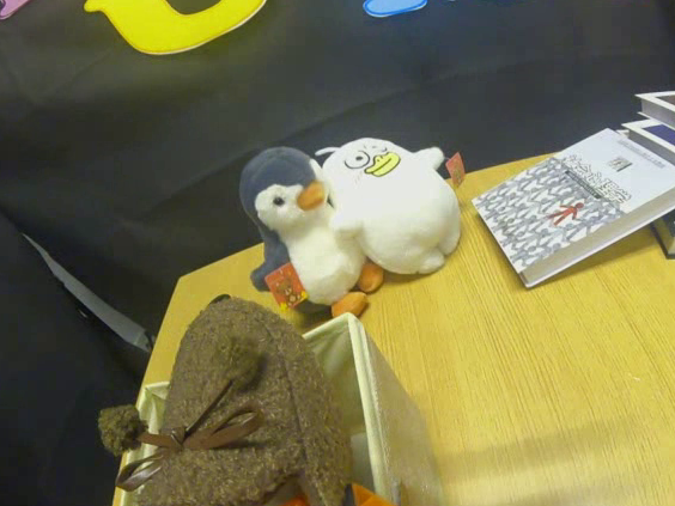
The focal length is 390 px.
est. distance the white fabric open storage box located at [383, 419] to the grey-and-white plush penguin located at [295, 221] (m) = 0.280
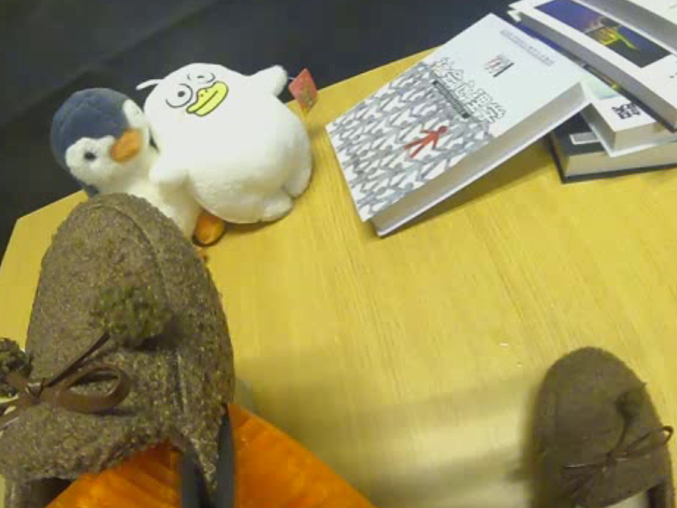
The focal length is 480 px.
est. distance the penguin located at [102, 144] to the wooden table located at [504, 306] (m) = 0.381
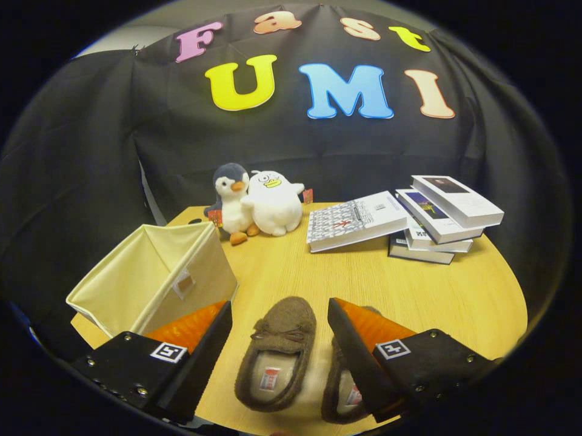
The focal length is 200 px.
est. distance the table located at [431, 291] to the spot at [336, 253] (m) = 0.242
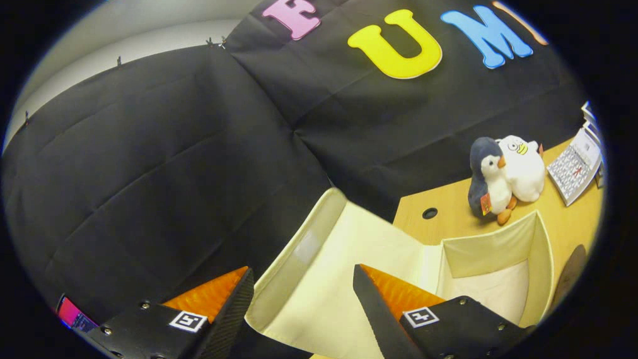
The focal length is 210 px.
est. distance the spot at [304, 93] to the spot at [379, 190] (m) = 0.589
